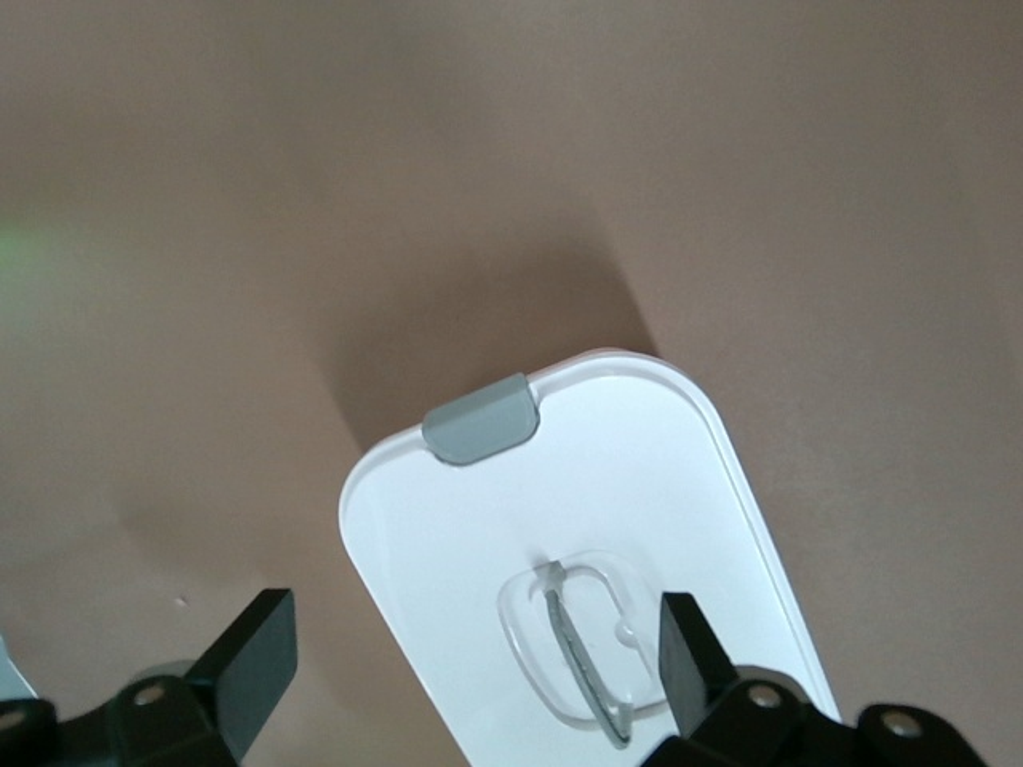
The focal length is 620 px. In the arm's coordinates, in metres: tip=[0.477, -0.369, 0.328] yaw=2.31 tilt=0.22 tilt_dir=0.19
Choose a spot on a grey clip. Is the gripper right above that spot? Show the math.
Grey clip: pixel (491, 419)
Where the gripper would land: (533, 419)
Offset right in the picture: about -0.023 m
Offset up in the picture: about -0.001 m
Picture right, in the arm's axes = (cos(yaw), sin(yaw)) = (cos(2.31), sin(2.31)) = (-0.674, 0.739)
Picture up, in the arm's axes = (-sin(yaw), cos(yaw)) = (-0.739, -0.674)
Move = offset right * picture right + offset up * picture up = -0.023 * (-0.674, 0.739) + (-0.001) * (-0.739, -0.674) = (0.016, -0.016) m
New position = tip + move = (0.477, -0.369) + (0.016, -0.016) = (0.493, -0.385) m
Distance to move = sqrt(0.016^2 + (-0.016)^2) = 0.023 m
Lined up (within 0.02 m)? 0.023 >= 0.02, so no
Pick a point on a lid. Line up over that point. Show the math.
Lid: pixel (517, 560)
Where the gripper would land: (533, 419)
Offset right in the picture: about -0.011 m
Offset up in the picture: about -0.090 m
Picture right, in the arm's axes = (cos(yaw), sin(yaw)) = (cos(2.31), sin(2.31)) = (-0.674, 0.739)
Picture up, in the arm's axes = (-sin(yaw), cos(yaw)) = (-0.739, -0.674)
Move = offset right * picture right + offset up * picture up = -0.011 * (-0.674, 0.739) + (-0.090) * (-0.739, -0.674) = (0.074, 0.053) m
New position = tip + move = (0.477, -0.369) + (0.074, 0.053) = (0.551, -0.316) m
Distance to move = sqrt(0.074^2 + 0.053^2) = 0.091 m
Already lined up (within 0.02 m)? 0.091 >= 0.02, so no
